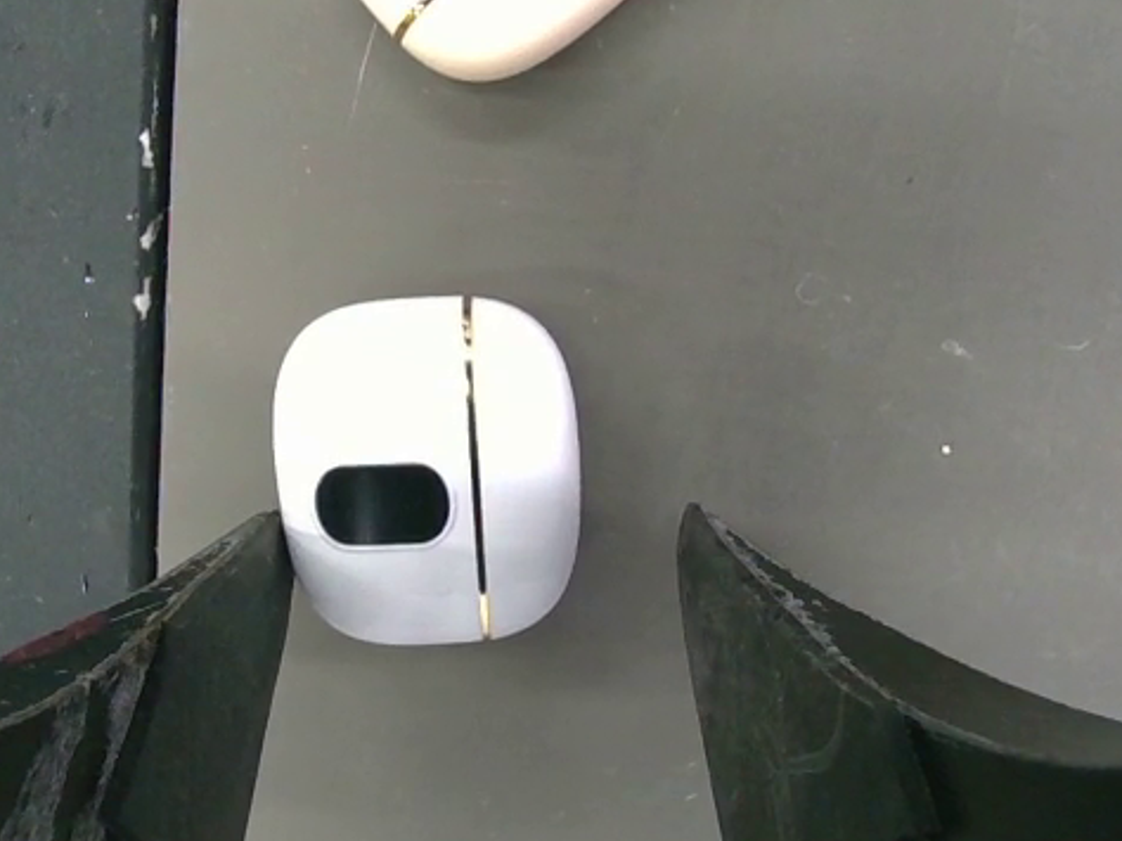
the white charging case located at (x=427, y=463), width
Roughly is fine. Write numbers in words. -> Four centimetres.
